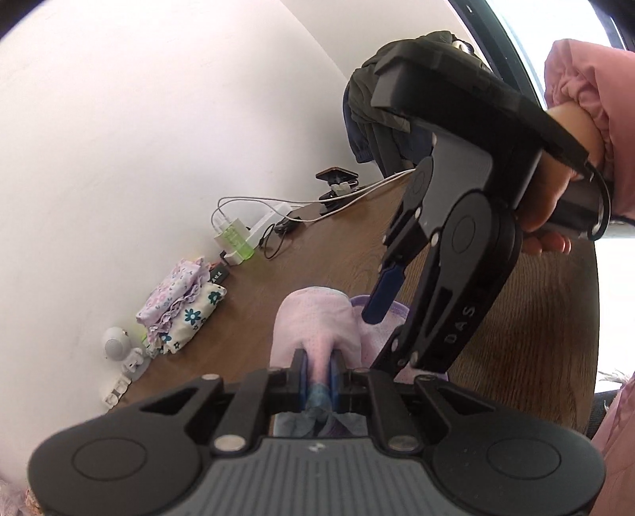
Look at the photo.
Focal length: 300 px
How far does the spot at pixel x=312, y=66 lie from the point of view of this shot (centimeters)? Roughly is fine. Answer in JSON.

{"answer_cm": 96}

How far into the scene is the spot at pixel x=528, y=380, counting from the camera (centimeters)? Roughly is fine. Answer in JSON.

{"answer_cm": 13}

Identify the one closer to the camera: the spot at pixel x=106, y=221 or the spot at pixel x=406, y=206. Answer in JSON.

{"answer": "spot at pixel x=406, y=206"}

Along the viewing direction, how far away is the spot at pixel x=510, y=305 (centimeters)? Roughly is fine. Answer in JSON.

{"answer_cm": 18}

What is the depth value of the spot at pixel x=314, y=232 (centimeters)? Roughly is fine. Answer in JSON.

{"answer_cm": 54}

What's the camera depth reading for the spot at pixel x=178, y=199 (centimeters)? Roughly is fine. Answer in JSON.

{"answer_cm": 70}

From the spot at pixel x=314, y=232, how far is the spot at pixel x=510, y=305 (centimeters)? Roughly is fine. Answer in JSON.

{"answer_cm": 41}

